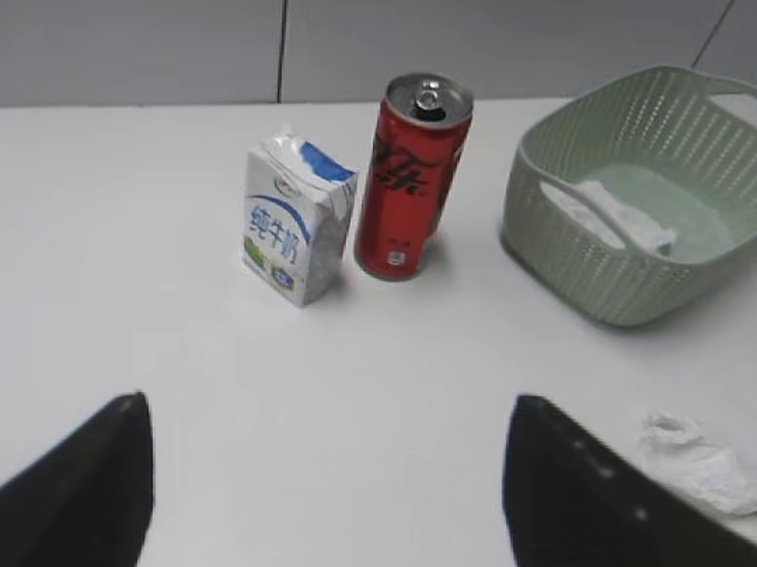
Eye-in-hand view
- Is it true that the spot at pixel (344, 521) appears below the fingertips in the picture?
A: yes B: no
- A
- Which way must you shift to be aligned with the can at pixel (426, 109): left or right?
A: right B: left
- A
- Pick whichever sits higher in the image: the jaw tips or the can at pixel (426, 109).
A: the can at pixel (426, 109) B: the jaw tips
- A
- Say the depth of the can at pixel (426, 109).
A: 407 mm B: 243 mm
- A
